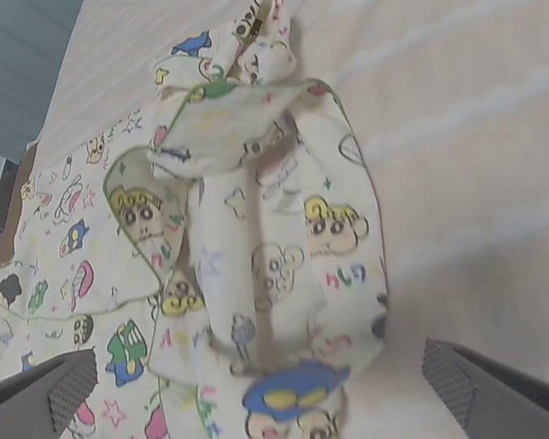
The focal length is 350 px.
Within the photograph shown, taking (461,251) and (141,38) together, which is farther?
(141,38)

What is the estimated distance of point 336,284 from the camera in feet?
0.665

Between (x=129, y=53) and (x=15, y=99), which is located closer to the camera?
(x=129, y=53)

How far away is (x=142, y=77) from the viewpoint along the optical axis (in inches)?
16.76

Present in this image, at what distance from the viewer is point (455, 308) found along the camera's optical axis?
0.171 meters

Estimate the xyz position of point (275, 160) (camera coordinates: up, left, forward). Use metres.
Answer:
(0.044, -0.001, 0.261)

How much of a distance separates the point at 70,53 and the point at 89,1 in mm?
247

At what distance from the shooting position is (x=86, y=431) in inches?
9.96

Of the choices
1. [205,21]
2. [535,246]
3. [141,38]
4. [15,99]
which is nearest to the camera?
[535,246]

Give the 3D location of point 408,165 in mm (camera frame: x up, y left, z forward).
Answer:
(32, -83, 208)

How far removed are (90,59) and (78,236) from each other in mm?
410

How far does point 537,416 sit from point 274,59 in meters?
0.243

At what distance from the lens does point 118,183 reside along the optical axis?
0.212 m

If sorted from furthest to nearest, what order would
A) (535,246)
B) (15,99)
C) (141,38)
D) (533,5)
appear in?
(15,99), (141,38), (533,5), (535,246)

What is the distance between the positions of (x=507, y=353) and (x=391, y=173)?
0.393 ft

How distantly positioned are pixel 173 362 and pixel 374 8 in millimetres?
298

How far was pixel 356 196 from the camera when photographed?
21.3cm

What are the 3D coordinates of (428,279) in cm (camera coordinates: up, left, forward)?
(-3.3, -8.3, 18.3)

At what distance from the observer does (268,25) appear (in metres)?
0.254

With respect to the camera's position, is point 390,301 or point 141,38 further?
point 141,38

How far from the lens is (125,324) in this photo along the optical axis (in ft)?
0.920

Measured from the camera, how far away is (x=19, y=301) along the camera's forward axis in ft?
1.214

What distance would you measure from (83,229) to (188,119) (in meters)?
0.268
